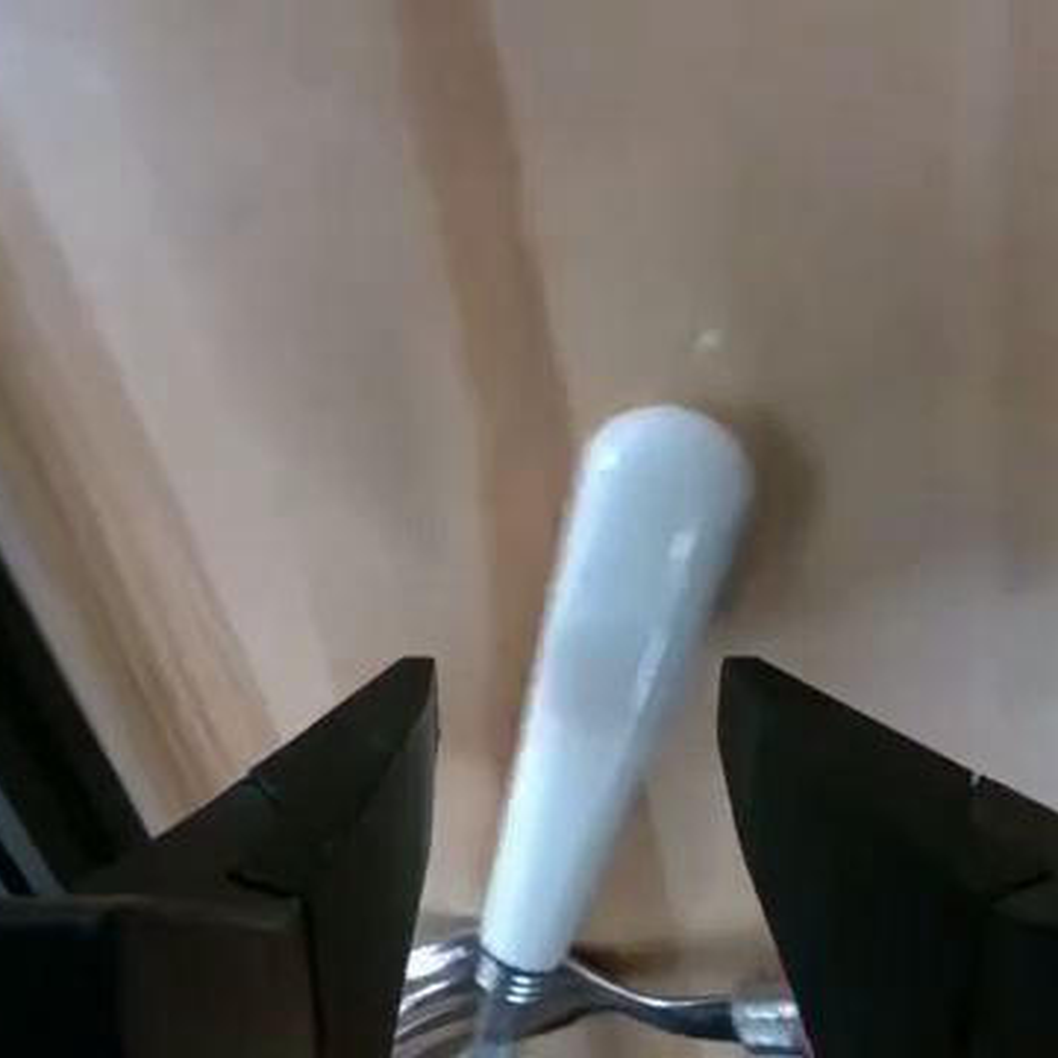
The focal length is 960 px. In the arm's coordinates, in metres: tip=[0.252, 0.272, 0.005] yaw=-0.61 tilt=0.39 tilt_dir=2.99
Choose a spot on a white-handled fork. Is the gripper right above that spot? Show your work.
White-handled fork: pixel (621, 662)
Where the gripper would land: (595, 692)
Gap right in the image ≈ 0.002 m
Gap up in the image ≈ 0.005 m
Image right, in the arm's axes = (cos(yaw), sin(yaw)) = (cos(-0.61), sin(-0.61)) = (0.820, -0.573)
Image up, in the arm's axes = (-sin(yaw), cos(yaw)) = (0.573, 0.820)
Move = gap right × image right + gap up × image up = 0.002 × (0.820, -0.573) + 0.005 × (0.573, 0.820) = (0.005, 0.003) m
New position = tip + move = (0.252, 0.272) + (0.005, 0.003) = (0.257, 0.275) m
Length of the move = √(0.005² + 0.003²) = 0.006 m
Lined up (within 0.02 m)? 0.006 < 0.02, so yes
